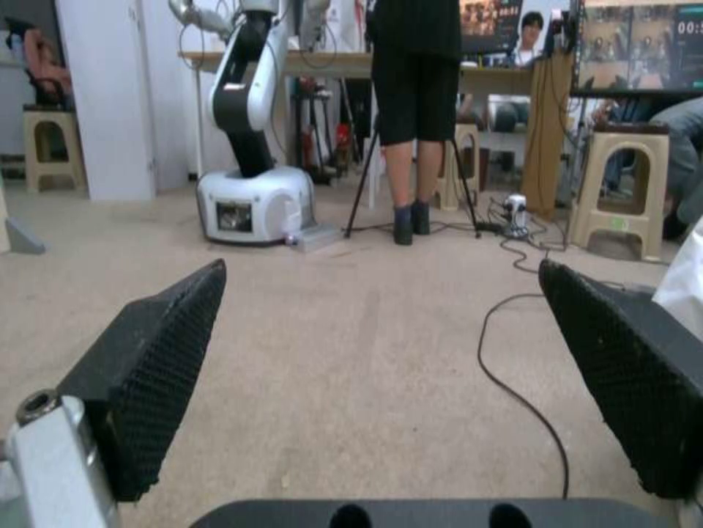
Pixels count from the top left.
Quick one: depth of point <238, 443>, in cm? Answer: 61.5 cm
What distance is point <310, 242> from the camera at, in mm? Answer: 1443 mm
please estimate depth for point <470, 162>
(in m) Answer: 2.128 m
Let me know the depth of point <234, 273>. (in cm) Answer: 122.1 cm
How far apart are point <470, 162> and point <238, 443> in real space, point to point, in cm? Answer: 189.1 cm
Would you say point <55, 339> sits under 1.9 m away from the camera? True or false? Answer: true
